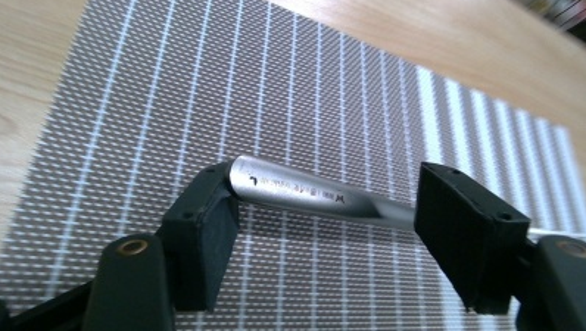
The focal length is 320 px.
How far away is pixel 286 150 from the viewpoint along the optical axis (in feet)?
0.41

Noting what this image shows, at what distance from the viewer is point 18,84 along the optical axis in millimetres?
95

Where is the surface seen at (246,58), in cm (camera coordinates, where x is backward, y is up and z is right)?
(-13.2, 4.4, -1.9)

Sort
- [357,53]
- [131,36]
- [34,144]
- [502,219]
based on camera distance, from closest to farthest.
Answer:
[502,219], [34,144], [131,36], [357,53]

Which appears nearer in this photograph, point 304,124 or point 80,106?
point 80,106

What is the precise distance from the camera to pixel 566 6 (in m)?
1.97

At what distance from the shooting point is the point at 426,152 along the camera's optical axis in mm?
160

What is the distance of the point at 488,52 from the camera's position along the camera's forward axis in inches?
8.68

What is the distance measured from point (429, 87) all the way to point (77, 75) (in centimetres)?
16.4

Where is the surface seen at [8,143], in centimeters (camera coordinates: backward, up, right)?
(-8.9, 0.6, -7.9)

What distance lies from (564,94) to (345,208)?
0.26m

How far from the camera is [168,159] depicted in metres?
0.11

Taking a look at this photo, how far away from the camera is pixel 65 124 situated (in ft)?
0.32

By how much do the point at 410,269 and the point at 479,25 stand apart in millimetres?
192

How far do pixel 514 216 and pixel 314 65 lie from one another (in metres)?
0.10

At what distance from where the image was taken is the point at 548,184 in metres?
0.20

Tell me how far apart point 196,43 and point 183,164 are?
49mm

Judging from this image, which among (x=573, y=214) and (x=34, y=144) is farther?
(x=573, y=214)

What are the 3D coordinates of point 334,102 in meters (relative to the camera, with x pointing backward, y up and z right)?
(-0.144, 0.029, 0.019)

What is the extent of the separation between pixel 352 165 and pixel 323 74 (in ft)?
0.15

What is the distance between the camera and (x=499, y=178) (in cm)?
18.1

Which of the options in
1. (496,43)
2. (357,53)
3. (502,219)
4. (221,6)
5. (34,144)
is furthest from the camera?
(496,43)

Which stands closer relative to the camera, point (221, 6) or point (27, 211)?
point (27, 211)
